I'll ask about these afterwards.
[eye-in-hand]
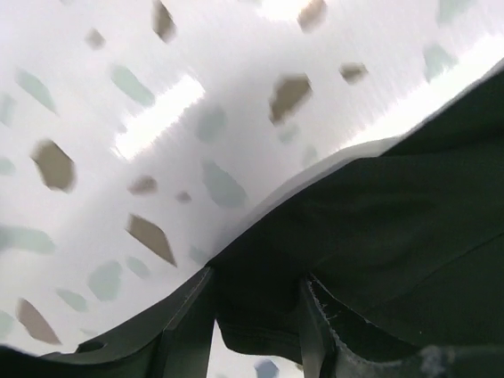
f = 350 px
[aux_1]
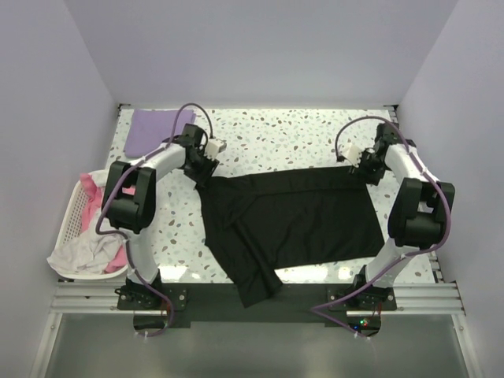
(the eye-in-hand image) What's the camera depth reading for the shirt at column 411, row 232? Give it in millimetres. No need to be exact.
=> 140 millimeters.
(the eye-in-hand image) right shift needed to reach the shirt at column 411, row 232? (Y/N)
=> Y.
